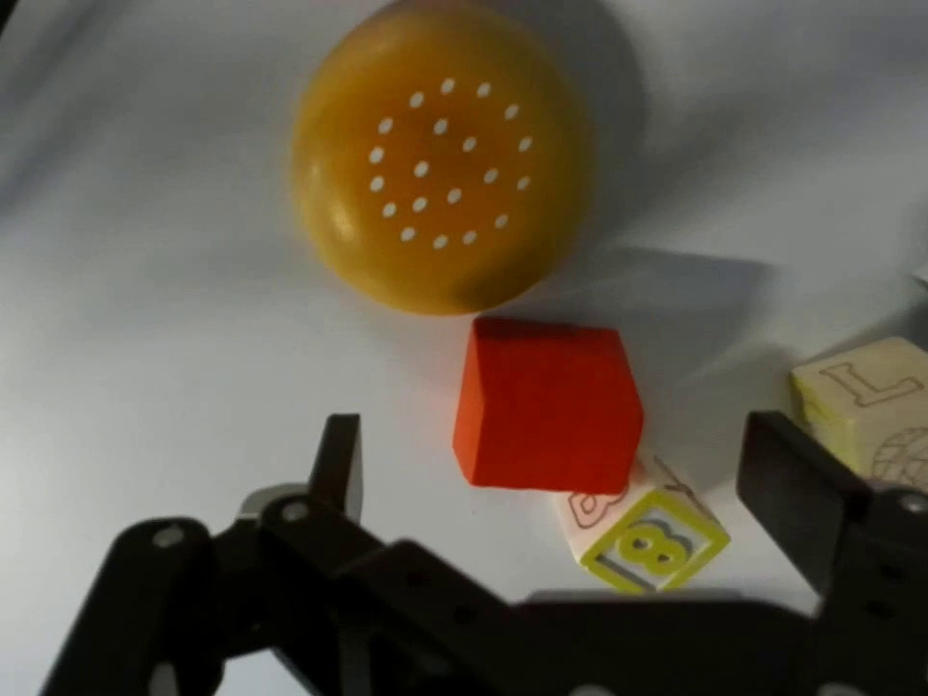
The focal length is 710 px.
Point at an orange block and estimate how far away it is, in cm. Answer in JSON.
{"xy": [556, 407], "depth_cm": 17.2}
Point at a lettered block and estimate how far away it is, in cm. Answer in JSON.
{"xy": [649, 546], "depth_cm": 19.5}
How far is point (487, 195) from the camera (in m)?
0.159
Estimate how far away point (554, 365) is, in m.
0.179
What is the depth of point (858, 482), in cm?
12.7
